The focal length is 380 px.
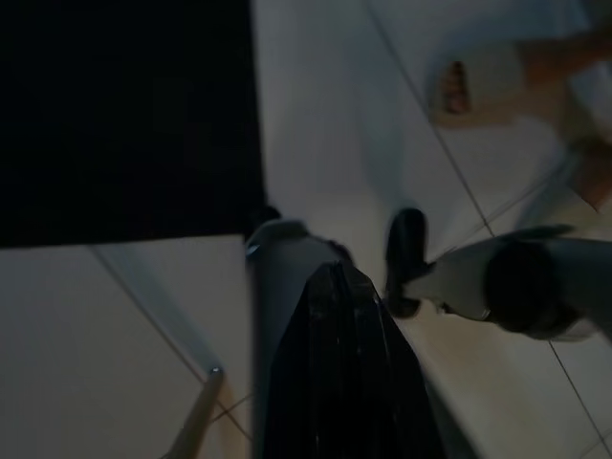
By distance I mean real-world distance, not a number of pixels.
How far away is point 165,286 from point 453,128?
1.723 feet

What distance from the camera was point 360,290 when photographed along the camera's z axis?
88mm

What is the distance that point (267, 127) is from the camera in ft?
1.844

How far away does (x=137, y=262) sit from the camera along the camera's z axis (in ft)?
1.905

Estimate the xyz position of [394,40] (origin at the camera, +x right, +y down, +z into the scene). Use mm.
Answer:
(134, -287, 576)

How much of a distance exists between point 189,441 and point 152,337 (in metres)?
0.222

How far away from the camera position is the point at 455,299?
436 mm

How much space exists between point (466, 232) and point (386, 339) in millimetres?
645

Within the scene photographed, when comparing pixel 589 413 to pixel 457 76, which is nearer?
pixel 457 76

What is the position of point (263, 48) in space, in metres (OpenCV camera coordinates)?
(-0.061, -0.259, 0.541)

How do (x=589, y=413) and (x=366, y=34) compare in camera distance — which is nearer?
(x=366, y=34)

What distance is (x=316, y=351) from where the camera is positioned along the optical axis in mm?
73

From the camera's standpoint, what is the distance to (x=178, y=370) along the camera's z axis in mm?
614

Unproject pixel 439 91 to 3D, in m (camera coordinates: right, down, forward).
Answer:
(0.210, -0.220, 0.601)

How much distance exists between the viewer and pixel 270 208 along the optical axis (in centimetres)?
58.4

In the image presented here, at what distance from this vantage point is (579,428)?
817 mm

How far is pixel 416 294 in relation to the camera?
1.859 ft

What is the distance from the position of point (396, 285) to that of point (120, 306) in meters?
0.434

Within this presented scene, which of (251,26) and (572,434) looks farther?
(572,434)
